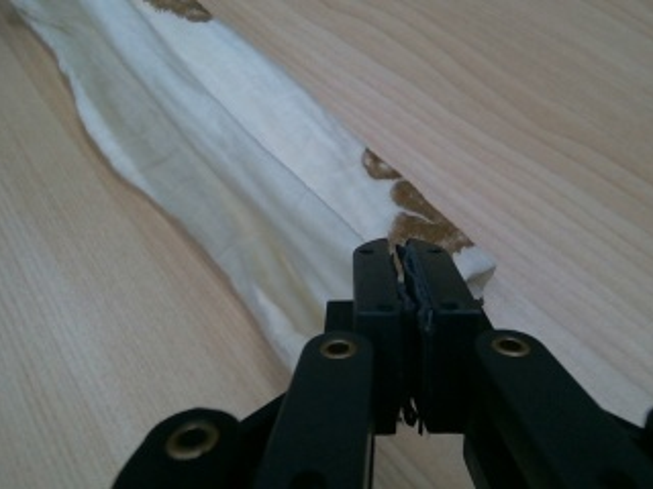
<question>Point to the cloth. Write "NOT_FOUND" for anything that's not in the picture.</question>
<answer>235,133</answer>
<question>Checking: how far is the spot at 631,200 from my camera right now (m)?</question>
<answer>0.165</answer>
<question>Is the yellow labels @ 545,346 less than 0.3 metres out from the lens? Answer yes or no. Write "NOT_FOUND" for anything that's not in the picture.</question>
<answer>NOT_FOUND</answer>
